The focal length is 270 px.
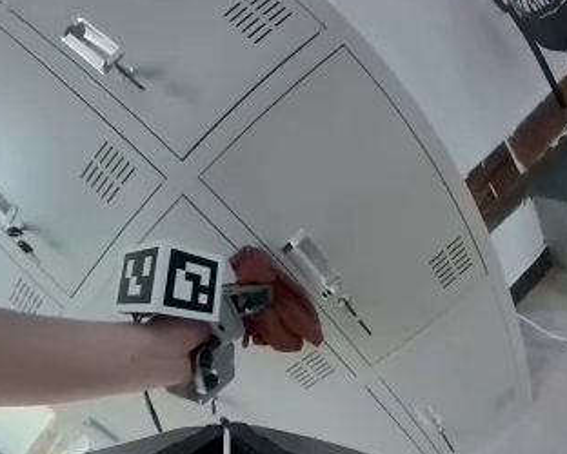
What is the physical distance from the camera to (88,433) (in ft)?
1.288

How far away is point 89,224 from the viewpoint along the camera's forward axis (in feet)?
1.097

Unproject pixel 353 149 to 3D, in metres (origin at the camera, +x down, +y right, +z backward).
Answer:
(-0.097, 0.088, -0.357)

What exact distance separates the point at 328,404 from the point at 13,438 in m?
3.524

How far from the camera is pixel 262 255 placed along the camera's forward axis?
356 millimetres

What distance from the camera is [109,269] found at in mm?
347

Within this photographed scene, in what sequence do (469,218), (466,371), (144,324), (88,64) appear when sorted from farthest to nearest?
(466,371), (469,218), (88,64), (144,324)

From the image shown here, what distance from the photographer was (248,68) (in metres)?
0.333

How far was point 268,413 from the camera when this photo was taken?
1.376 ft

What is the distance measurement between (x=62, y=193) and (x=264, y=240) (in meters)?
0.299

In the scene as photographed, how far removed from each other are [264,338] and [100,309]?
264mm

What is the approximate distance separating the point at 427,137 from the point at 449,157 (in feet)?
0.136

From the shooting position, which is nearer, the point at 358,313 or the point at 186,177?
the point at 186,177

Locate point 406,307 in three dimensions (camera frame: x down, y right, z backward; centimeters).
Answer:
(11.4, 18.8, -40.2)

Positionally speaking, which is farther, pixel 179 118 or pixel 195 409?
pixel 195 409

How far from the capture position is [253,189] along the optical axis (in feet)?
1.158

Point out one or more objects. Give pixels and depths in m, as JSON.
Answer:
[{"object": "cloth", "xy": [282, 295], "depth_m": 0.342}, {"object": "handle", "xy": [326, 280], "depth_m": 0.382}]

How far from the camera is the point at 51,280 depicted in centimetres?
33.7
